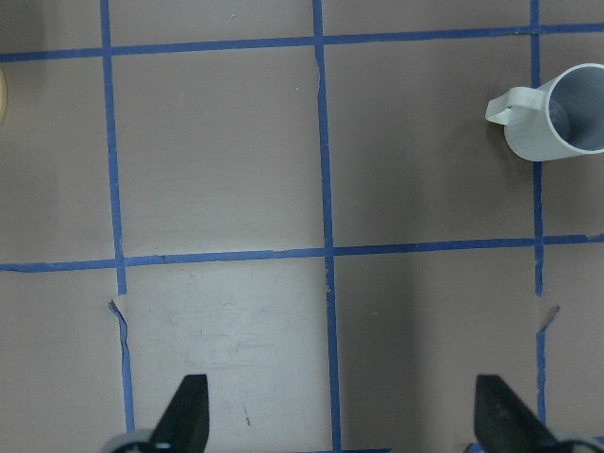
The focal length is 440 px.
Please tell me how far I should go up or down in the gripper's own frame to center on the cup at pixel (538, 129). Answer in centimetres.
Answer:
up by 12.2 cm
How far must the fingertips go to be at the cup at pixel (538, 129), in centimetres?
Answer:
36.9 cm
